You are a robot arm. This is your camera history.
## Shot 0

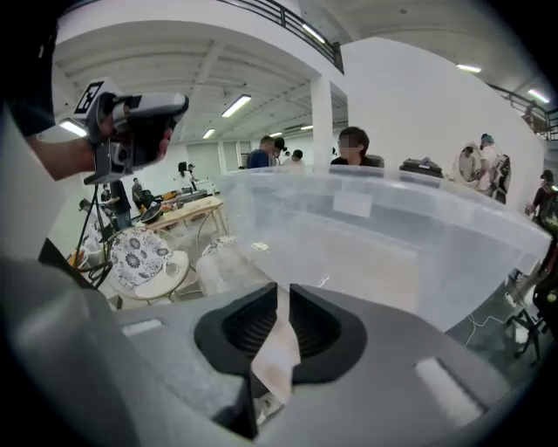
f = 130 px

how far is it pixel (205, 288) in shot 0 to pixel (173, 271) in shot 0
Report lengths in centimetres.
49.5 centimeters
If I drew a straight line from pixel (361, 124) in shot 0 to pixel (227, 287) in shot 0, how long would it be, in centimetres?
302.5 centimeters
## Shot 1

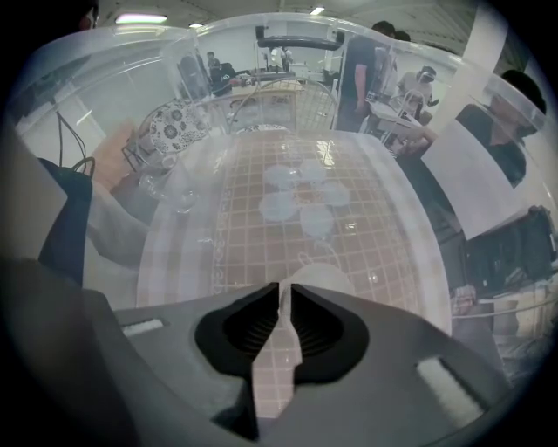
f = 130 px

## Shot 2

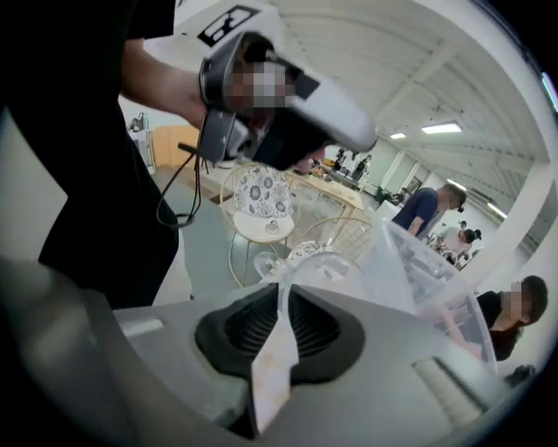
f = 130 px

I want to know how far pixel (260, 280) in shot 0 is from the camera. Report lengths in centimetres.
34.9 centimeters
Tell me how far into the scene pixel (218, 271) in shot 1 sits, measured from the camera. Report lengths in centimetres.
18.9 centimeters
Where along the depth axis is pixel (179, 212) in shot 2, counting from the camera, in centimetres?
129.0 centimeters
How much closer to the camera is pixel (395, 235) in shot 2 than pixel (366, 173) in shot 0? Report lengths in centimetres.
18.4 centimeters
